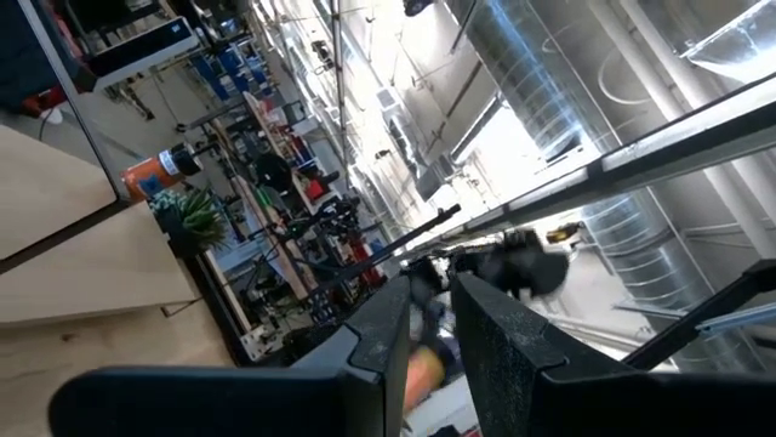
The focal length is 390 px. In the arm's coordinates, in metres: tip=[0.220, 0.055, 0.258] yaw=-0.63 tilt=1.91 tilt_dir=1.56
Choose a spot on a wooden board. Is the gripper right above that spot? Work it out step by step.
Wooden board: at (50, 352)
Where the gripper would land: below the picture
Error right in the picture ~ -0.149 m
Error up in the picture ~ 0.247 m
Picture right, in the arm's axes = (cos(yaw), sin(yaw)) = (cos(-0.63), sin(-0.63)) = (0.808, -0.589)
Picture up, in the arm's axes = (-sin(yaw), cos(yaw)) = (0.589, 0.808)
Move = error right * picture right + error up * picture up = -0.149 * (0.808, -0.589) + 0.247 * (0.589, 0.808) = (0.025, 0.287) m
Target = tip + move = (0.220, 0.055) + (0.025, 0.287) = (0.245, 0.342) m
Distance to move = sqrt(0.025**2 + 0.287**2) = 0.288 m
Lined up (within 0.02 m)? 0.288 >= 0.02, so no
